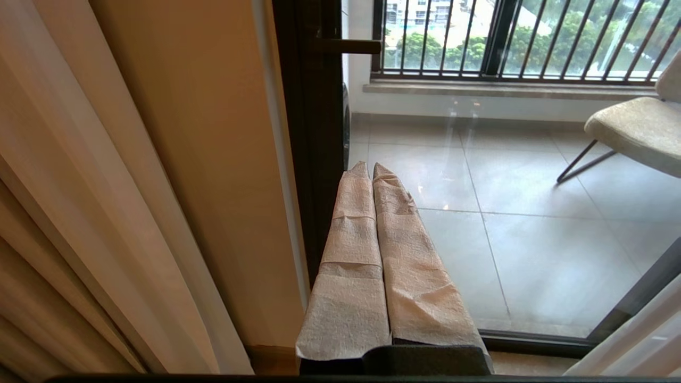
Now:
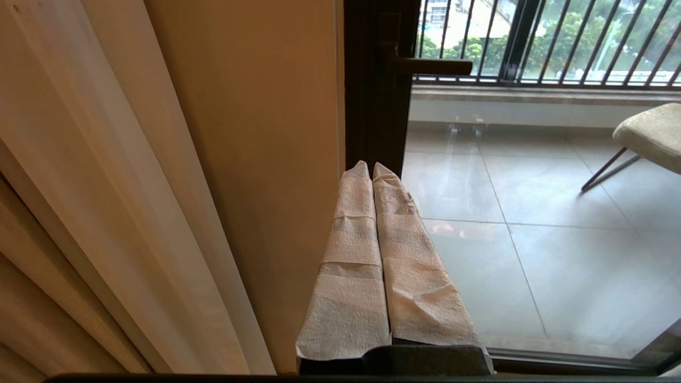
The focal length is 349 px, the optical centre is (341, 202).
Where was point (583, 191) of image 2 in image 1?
[558, 183]
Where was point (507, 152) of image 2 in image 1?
[487, 145]
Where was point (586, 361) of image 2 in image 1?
[542, 340]
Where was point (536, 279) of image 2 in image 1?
[504, 264]
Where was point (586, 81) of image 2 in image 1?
[566, 76]
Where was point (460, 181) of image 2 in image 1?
[439, 172]
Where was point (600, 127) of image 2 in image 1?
[580, 121]
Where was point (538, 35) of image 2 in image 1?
[518, 30]
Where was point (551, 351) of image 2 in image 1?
[512, 331]
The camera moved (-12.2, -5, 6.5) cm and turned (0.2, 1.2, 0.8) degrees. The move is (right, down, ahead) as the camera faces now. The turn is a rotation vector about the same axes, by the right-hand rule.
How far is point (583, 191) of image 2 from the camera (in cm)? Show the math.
In image 1: (558, 183)
Lens distortion: small
Without the rotation = (558, 183) rotated by (-0.2, -1.2, -0.8) degrees = (548, 182)
Disparity in x = 548 − 583 = -35 px
Pixels from centre = 548 − 341 = 207 px
Depth = (focal length × move right − pixels from centre × move ahead) ÷ disparity = (349 × (-12.2) − 207 × 6.5) ÷ (-35) = (-4257.8 − 1345.5) ÷ (-35) = -5603.3 ÷ (-35) = 160.1 cm
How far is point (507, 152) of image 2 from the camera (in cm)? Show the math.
In image 1: (487, 145)
Lens distortion: small
Without the rotation = (487, 145) rotated by (-0.2, -1.2, -0.8) degrees = (478, 145)
Disparity in x = 478 − 507 = -29 px
Pixels from centre = 478 − 341 = 137 px
Depth = (focal length × move right − pixels from centre × move ahead) ÷ disparity = (349 × (-12.2) − 137 × 6.5) ÷ (-29) = (-4257.8 − 890.5) ÷ (-29) = -5148.3 ÷ (-29) = 177.5 cm
